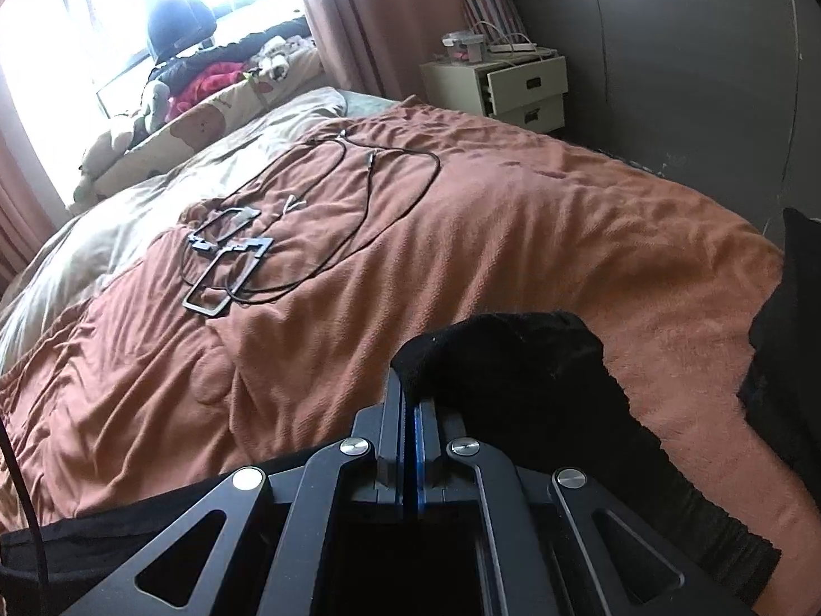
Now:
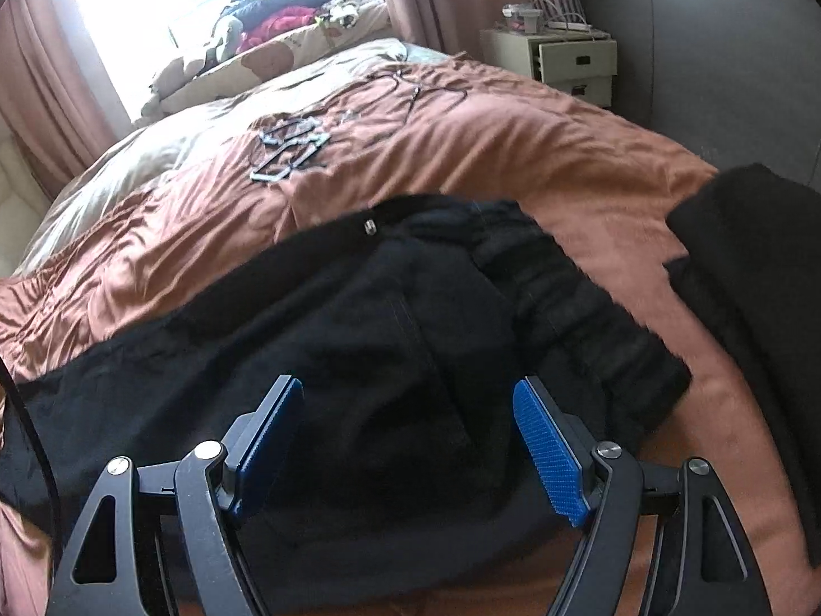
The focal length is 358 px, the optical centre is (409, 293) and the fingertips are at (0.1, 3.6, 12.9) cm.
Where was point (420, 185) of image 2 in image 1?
[418, 327]
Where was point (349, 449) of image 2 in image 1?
out of view
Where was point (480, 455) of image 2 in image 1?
out of view
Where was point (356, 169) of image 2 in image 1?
[318, 306]
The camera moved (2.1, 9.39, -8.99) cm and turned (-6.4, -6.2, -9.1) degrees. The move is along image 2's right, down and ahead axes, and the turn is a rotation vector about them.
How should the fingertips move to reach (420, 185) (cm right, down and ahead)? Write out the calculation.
In image 1: (418, 327)
Lens distortion: small
With the camera's turn undone = (418, 327) rotated by (6.4, 6.2, 9.1) degrees = (454, 291)
Shift in y = 291 - 185 = 106 px
Pixels from centre = 291 - 293 = -2 px
Depth = (focal length × move down - pixels from centre × move ahead) / shift = (358 × 9.39 - (-2) × (-8.99)) / 106 = (3361.62 - 17.98) / 106 = 3343.64 / 106 = 31.5 cm
Right of the camera ≈ 1.0 cm
Down from the camera ≈ -9.8 cm
From the fingertips = (right, down, depth) - fingertips = (1.0, -9.8, 31.5) - (0.1, 3.6, 12.9) = (0.9, -13.4, 18.6) cm
If I closed now, would that point be between the fingertips? no
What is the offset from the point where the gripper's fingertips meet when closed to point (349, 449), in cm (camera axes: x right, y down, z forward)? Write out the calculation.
In image 1: out of view, so can't triangulate
Depth by eye ≈ 15.5 cm
Right of the camera ≈ -2.8 cm
Down from the camera ≈ 7.3 cm
From the fingertips = (right, down, depth) - fingertips = (-2.8, 7.3, 15.5) - (0.1, 3.6, 12.9) = (-2.9, 3.7, 2.6) cm
If I closed now, would that point be between the fingertips? no
